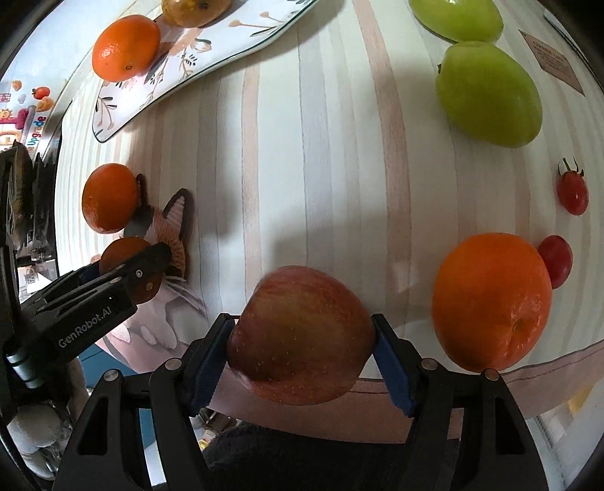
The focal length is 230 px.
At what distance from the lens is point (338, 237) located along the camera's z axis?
13.6 centimetres

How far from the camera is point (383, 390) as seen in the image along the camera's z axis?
0.459ft

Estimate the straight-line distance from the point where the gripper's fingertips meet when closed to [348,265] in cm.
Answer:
4.2

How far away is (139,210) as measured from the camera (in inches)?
7.23

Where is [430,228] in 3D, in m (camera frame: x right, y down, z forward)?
(0.074, -0.016, 0.118)

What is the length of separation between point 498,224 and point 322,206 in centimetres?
11.2

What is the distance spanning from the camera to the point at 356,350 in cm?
8.8

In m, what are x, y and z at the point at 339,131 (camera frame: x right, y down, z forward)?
(0.024, -0.075, 0.125)

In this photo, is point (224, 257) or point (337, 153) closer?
point (337, 153)

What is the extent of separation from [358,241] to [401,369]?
0.080 meters

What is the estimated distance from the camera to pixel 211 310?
175mm

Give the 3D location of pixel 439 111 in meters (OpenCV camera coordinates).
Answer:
(0.084, -0.088, 0.103)

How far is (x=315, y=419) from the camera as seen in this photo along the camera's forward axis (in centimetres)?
16.3

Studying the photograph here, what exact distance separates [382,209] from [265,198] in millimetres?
73

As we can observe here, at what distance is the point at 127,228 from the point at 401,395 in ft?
0.863

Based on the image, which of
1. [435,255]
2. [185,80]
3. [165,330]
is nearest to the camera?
[435,255]

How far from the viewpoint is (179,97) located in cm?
15.7

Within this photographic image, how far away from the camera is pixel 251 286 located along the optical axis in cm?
16.0

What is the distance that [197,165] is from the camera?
0.160 meters

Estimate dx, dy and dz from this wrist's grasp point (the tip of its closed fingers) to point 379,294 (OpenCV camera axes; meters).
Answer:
(0.046, -0.014, 0.004)

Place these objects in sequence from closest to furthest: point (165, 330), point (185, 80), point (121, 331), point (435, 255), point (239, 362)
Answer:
point (239, 362)
point (435, 255)
point (185, 80)
point (165, 330)
point (121, 331)

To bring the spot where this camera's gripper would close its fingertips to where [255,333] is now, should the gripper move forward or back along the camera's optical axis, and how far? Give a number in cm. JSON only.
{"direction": "back", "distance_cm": 4.3}

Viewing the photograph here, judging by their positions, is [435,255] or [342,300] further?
[435,255]

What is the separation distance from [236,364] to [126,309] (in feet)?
0.266

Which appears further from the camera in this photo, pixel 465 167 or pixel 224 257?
pixel 224 257

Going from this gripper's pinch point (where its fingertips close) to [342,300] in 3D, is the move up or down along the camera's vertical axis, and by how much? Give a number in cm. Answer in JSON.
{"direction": "up", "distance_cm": 1.9}

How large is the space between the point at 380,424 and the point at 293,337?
138 millimetres
